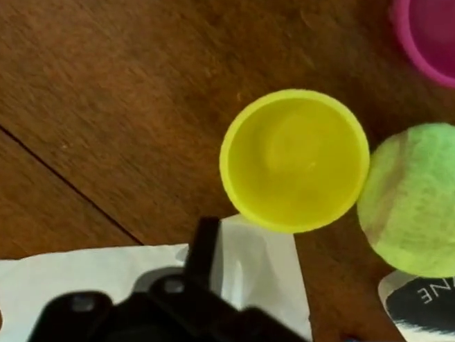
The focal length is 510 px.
| breadth of the yellow cup at (294, 160) | 2.3 inches |
| distance camera to the yellow cup at (294, 160) | 9.2 inches |
| farther one between the tennis ball at (438, 200) and the crumpled white sheet at (58, 280) | the crumpled white sheet |
